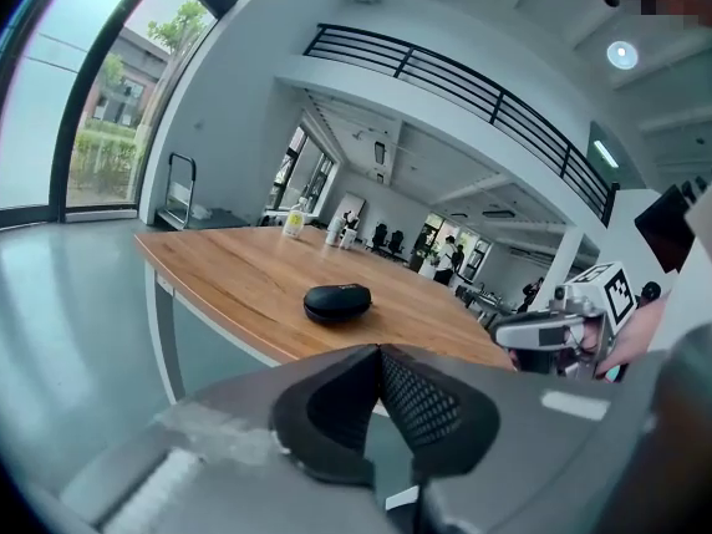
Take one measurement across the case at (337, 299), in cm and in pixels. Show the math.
Actual size ≈ 6.5 cm
Endpoints: (337, 286), (338, 322)
Size in the image = √((338 - 337)² + (322 - 286)²) = 36 px
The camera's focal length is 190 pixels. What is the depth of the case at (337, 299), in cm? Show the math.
Depth = focal length · actual size / size in the image = 190 · 6.5 / 36 = 34.3 cm
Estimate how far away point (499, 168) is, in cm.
202.4
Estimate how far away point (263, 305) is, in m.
0.279
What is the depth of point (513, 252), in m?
4.686
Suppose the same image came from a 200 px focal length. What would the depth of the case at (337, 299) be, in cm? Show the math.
Depth = focal length · actual size / size in the image = 200 · 6.5 / 36 = 36.1 cm
